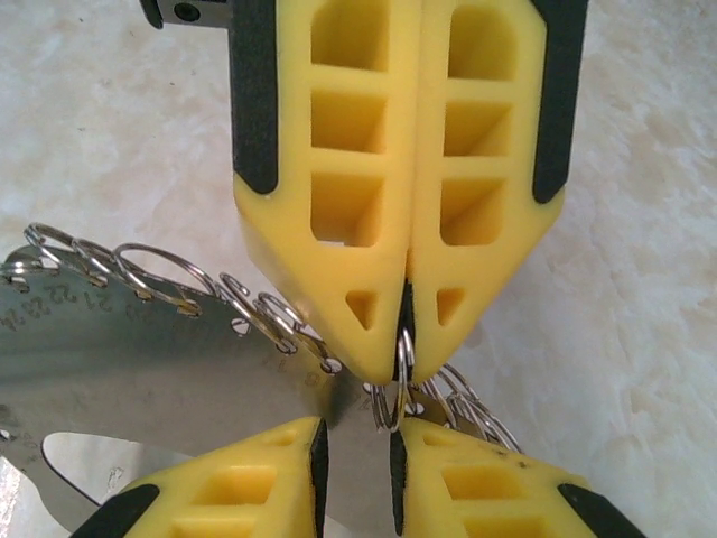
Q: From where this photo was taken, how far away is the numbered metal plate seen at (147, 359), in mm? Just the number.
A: 95
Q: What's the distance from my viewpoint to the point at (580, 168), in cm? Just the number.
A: 31.4
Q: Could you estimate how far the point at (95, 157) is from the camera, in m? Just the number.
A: 0.224
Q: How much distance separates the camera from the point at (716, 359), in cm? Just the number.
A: 26.4
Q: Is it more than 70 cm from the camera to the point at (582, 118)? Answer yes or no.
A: No.
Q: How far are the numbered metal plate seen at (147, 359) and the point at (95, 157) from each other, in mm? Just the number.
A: 175
